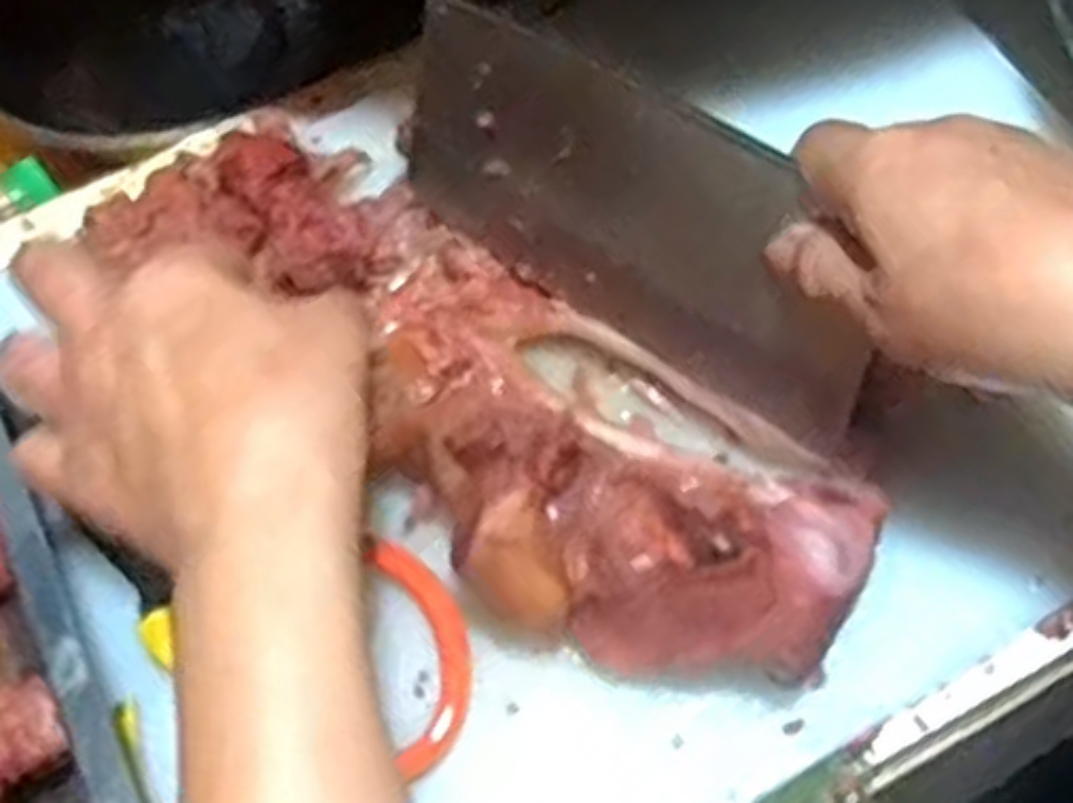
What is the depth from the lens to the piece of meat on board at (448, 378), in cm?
45.1
